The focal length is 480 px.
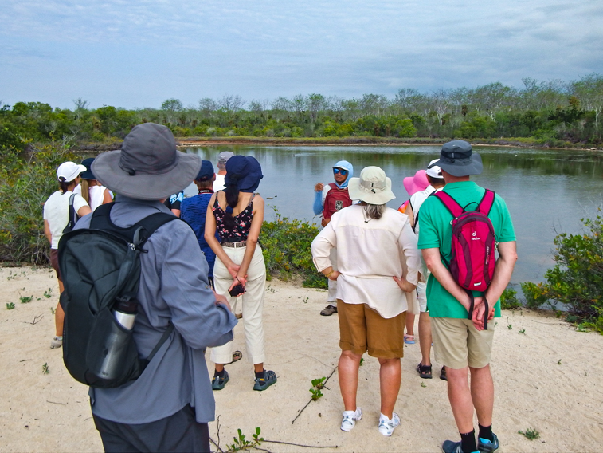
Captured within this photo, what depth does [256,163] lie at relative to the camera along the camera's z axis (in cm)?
358

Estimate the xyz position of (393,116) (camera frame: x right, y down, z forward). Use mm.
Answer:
(13335, -15957, 70507)

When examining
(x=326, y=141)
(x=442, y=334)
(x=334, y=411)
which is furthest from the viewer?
(x=326, y=141)

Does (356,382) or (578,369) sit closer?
(356,382)

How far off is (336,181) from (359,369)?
81.1 inches

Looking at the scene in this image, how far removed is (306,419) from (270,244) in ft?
16.6

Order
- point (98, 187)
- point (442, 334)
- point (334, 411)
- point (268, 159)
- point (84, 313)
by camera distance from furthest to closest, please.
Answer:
point (268, 159) > point (98, 187) > point (334, 411) > point (442, 334) > point (84, 313)

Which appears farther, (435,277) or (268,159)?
(268,159)

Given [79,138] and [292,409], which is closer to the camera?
[292,409]

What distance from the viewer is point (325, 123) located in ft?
230

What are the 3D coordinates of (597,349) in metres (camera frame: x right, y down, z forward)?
(2.99, 1.24, 4.91)

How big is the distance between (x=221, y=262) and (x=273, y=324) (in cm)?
195

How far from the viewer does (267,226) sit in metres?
8.93

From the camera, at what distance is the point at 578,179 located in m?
21.1

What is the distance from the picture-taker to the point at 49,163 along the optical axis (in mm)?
9415

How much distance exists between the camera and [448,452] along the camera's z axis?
3.06 meters

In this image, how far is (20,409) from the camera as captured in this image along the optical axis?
3.58 metres

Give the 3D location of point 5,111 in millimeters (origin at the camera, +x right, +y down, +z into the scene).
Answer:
(-25976, -10091, 41949)

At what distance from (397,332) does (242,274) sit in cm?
123

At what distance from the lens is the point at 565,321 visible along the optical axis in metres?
6.15

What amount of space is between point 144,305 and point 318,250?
1.54m

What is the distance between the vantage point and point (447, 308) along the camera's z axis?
279cm

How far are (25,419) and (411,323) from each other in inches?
131
